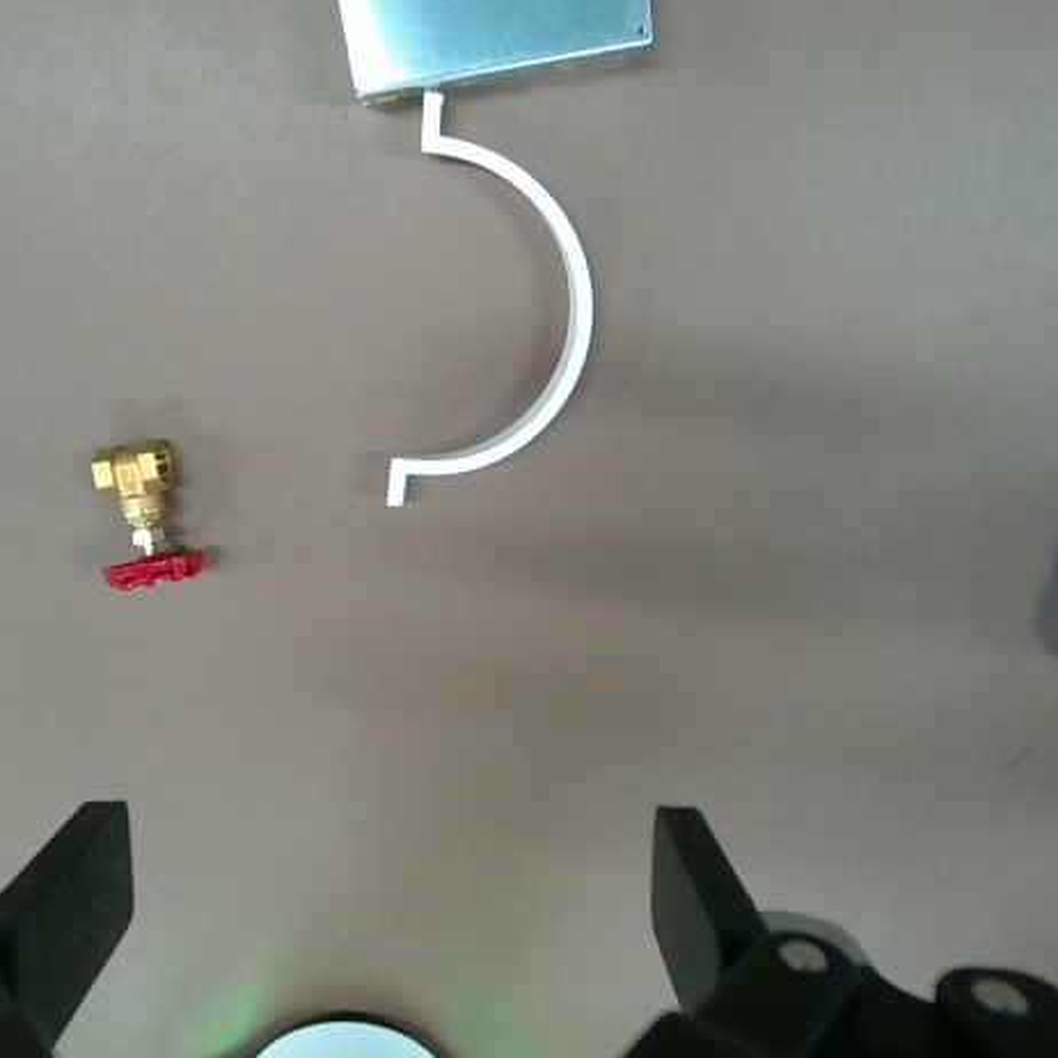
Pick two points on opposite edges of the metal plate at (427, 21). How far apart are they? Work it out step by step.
Actual size ~ 13.0 cm
Edge pixels: (346, 30), (651, 30)
Size in pixels = 651 - 346 = 305 px
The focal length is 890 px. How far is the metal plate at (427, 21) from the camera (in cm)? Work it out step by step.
Depth = focal length * actual size / size in pixels = 890 * 13.0 / 305 = 37.9 cm
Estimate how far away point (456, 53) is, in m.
0.379
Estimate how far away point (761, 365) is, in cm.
46.3
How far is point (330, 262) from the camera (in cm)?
44.2
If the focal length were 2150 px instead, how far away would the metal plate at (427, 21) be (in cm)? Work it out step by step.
Depth = focal length * actual size / size in pixels = 2150 * 13.0 / 305 = 91.6 cm
